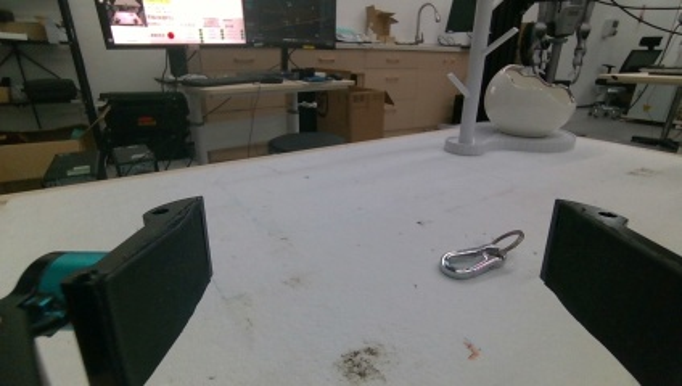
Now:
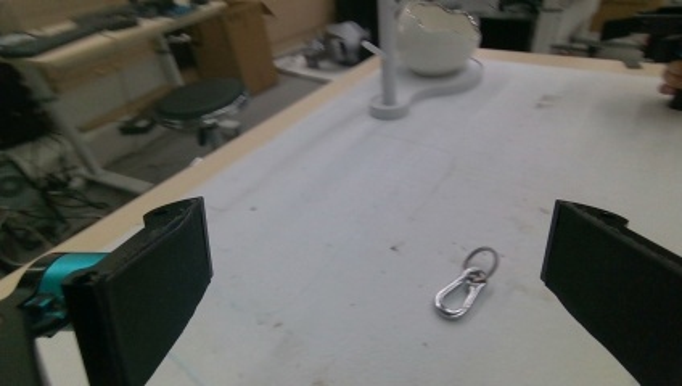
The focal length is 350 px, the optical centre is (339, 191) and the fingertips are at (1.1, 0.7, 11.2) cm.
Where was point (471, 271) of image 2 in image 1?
[491, 247]
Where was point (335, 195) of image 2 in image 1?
[383, 184]
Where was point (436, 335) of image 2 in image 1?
[431, 283]
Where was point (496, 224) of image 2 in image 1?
[533, 231]
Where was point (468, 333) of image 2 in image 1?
[466, 290]
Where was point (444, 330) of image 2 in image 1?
[441, 282]
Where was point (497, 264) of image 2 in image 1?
[519, 247]
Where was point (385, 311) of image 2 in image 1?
[387, 255]
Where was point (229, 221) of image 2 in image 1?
[282, 179]
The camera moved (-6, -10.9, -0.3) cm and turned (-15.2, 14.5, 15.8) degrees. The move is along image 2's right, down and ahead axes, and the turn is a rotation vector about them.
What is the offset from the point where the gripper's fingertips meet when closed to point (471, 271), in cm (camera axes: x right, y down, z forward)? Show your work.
Match in image 1: (491, 247)
Lens distortion: small
Corrected for the turn = (491, 247) rotated by (15.2, -14.5, -15.8) degrees = (392, 125)
Parallax in y = 125 - 271 = -146 px
Pixels from centre = 125 - 191 = -66 px
Depth = (focal length * move down - pixels from centre * move ahead) / parallax = (350 * (-10.9) - (-66) * (-0.3)) / (-146) = (-3815 - 19.8) / (-146) = -3834.8 / (-146) = 26.3 cm
Right of the camera = (x - centre x) * depth / focal length = (471 - 339) * 26.3 / 350 = 9.9 cm
Down from the camera = (y - centre y) * depth / focal length = (271 - 191) * 26.3 / 350 = 6.0 cm
Offset = (right, down, depth) - fingertips = (9.9, 6.0, 26.3) - (1.1, 0.7, 11.2) = (8.8, 5.3, 15.1) cm
Between the fingers? no
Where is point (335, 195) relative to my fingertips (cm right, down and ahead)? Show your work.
Match in image 1: (383, 184)
Lens distortion: small
Corrected for the turn = (383, 184) rotated by (15.2, -14.5, -15.8) degrees = (277, 89)
Parallax in y = 89 - 195 = -106 px
Pixels from centre = 89 - 191 = -102 px
Depth = (focal length * move down - pixels from centre * move ahead) / parallax = (350 * (-10.9) - (-102) * (-0.3)) / (-106) = (-3815 - 30.6) / (-106) = -3845.6 / (-106) = 36.3 cm
Right of the camera = (x - centre x) * depth / focal length = (335 - 339) * 36.3 / 350 = -0.4 cm
Down from the camera = (y - centre y) * depth / focal length = (195 - 191) * 36.3 / 350 = 0.4 cm
Offset = (right, down, depth) - fingertips = (-0.4, 0.4, 36.3) - (1.1, 0.7, 11.2) = (-1.5, -0.3, 25.1) cm
Between the fingers? no
